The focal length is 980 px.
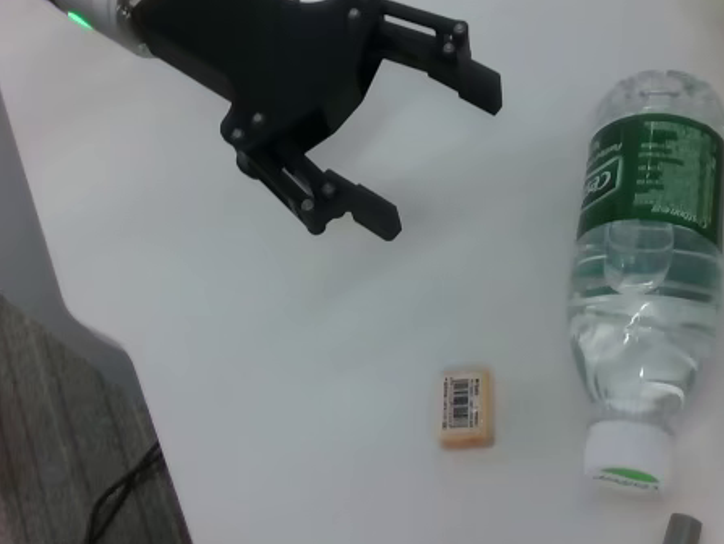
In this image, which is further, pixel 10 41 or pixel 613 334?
pixel 10 41

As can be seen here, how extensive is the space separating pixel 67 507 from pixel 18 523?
0.088 metres

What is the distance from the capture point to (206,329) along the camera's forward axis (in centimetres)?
50.1

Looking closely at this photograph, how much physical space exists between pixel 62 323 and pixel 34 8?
0.525 m

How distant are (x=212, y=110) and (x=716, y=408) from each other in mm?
338

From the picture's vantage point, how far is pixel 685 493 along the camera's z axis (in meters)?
0.380

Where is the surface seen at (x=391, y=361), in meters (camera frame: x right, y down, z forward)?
(0.014, 0.042, 0.455)

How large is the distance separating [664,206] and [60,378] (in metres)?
1.534

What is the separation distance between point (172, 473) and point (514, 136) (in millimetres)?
236

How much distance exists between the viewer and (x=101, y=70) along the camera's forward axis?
640 millimetres

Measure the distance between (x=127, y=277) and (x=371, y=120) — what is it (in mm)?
157

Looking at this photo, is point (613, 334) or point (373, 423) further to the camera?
point (373, 423)

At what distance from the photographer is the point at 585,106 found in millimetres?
497

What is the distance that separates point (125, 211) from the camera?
56.5 cm

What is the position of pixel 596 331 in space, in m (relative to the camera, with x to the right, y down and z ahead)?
(0.091, 0.023, 0.378)

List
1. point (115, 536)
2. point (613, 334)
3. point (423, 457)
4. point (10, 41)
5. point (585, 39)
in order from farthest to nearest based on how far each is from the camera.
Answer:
point (115, 536) → point (10, 41) → point (585, 39) → point (423, 457) → point (613, 334)

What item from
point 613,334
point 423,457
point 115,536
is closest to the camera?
point 613,334

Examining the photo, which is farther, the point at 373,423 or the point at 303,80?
the point at 373,423

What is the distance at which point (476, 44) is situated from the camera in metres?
0.545

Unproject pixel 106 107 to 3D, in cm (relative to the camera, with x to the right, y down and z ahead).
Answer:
(-15.8, -10.2, 61.8)

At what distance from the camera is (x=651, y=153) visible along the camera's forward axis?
0.398m

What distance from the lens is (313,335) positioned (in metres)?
0.477

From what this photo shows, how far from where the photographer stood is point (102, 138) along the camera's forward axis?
60.5 centimetres
